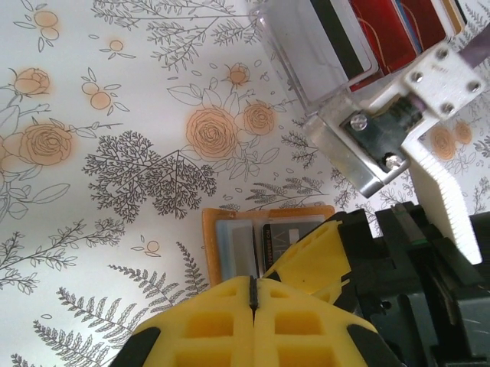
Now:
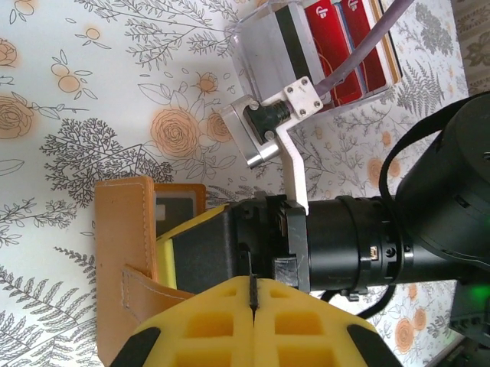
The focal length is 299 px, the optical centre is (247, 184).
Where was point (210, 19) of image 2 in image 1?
[232, 5]
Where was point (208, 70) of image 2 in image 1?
[237, 61]
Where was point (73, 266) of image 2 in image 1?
[129, 282]
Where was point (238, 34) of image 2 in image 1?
[264, 16]
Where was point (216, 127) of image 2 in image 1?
[253, 120]
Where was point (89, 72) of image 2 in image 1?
[118, 85]
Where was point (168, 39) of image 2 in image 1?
[192, 35]
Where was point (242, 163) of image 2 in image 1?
[286, 154]
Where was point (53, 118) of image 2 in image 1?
[91, 138]
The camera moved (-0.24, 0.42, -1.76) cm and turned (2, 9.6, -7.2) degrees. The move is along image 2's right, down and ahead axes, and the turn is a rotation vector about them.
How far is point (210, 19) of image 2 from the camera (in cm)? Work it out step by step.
Match in image 1: (232, 5)
Lens distortion: small
Corrected for the turn = (232, 5) rotated by (-2, -9.6, 7.2) degrees = (204, 13)
Disparity in x = 204 - 210 = -6 px, too small to triangulate
Estimated depth: about 26.6 cm
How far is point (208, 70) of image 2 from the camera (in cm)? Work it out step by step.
Match in image 1: (237, 61)
Lens distortion: small
Corrected for the turn = (237, 61) rotated by (-2, -9.6, 7.2) degrees = (202, 68)
Disparity in x = 202 - 208 = -6 px, too small to triangulate
Estimated depth: about 25.8 cm
